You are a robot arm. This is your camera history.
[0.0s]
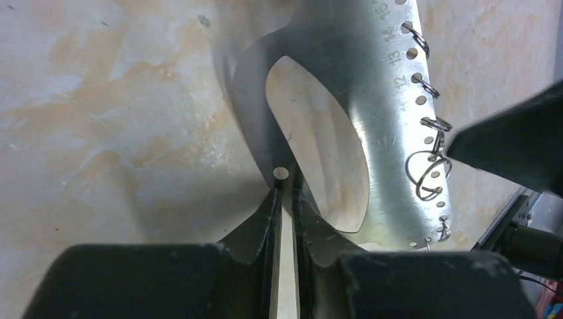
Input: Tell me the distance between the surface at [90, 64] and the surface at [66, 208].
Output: About 2.0 inches
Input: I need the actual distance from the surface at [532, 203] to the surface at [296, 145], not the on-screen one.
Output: About 21.4 inches
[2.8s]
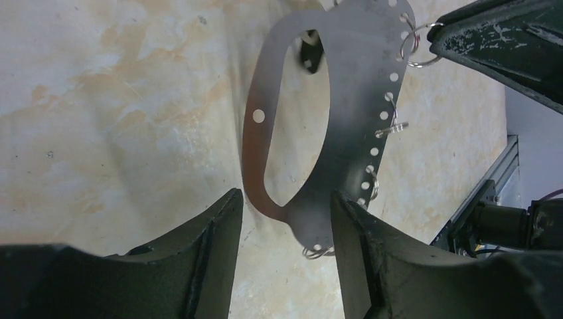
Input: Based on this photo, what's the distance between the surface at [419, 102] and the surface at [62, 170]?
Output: About 13.5 inches
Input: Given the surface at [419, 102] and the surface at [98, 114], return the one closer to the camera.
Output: The surface at [98, 114]
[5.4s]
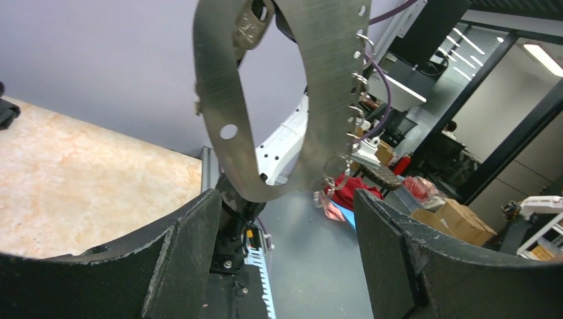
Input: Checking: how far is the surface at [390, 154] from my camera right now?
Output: About 168.2 inches
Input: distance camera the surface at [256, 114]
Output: About 31.0 inches
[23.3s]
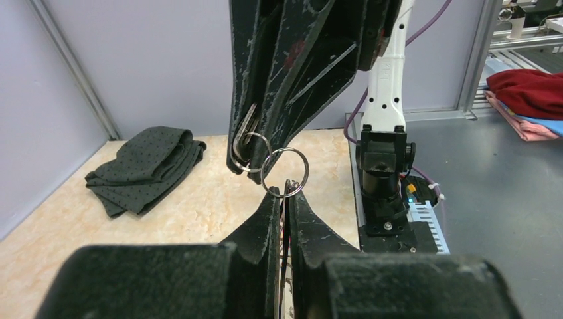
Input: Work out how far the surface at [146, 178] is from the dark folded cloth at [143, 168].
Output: About 1.2 inches
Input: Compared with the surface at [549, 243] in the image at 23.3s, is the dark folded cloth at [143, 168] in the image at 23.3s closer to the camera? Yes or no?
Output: No
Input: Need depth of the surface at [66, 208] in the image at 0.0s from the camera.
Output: About 3.9 inches
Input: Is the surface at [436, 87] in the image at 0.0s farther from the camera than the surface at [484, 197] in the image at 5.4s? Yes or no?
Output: No
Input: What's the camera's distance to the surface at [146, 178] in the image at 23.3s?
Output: About 24.7 inches
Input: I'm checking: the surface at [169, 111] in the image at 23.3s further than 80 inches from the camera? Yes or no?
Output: No
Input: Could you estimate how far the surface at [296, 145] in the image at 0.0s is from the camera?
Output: About 6.2 inches
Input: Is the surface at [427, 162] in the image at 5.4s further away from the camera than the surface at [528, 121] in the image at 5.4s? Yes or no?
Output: Yes
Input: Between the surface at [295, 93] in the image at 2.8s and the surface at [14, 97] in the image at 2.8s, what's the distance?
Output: About 6.0 inches
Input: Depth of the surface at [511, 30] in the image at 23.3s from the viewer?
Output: About 40.5 inches
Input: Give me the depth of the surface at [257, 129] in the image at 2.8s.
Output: About 7.4 inches
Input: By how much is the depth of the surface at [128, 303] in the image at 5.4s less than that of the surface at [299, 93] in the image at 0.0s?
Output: 3.5 inches
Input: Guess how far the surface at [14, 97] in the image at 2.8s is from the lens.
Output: About 4.5 inches
